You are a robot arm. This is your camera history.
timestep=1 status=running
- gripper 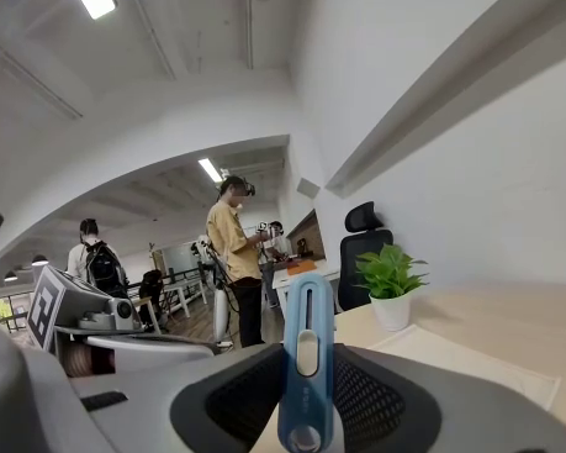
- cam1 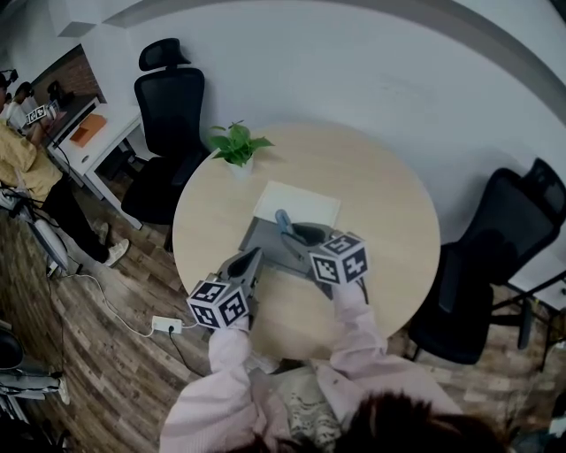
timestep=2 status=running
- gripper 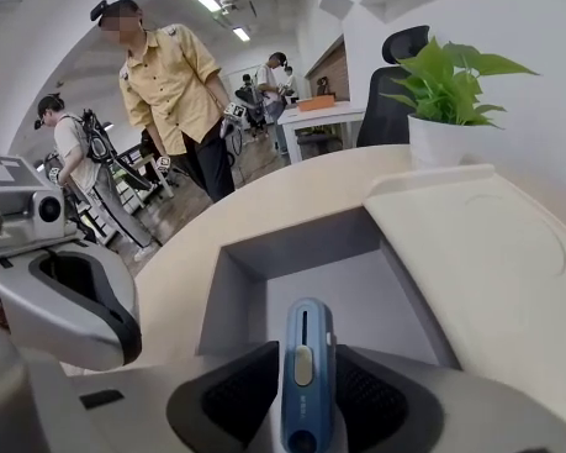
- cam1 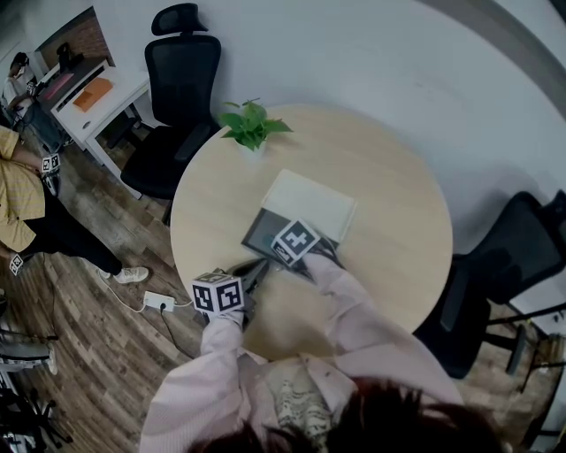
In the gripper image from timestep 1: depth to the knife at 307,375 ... 8.4 cm.
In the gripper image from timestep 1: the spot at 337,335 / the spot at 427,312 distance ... 27.6 cm.
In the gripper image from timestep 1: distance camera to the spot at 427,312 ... 40.4 cm.
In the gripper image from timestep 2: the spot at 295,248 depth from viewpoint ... 15.0 cm.
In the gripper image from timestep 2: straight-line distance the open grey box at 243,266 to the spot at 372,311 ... 11.5 cm.
